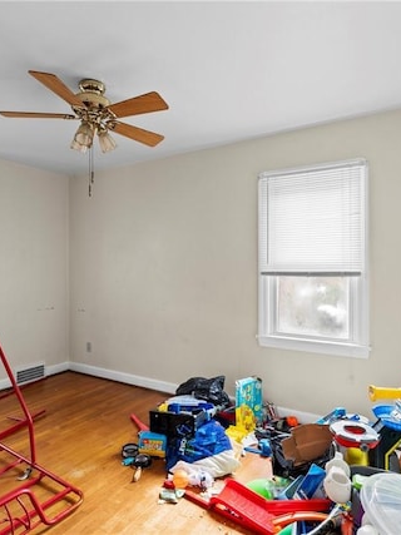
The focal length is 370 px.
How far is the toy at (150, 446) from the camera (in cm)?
260.4
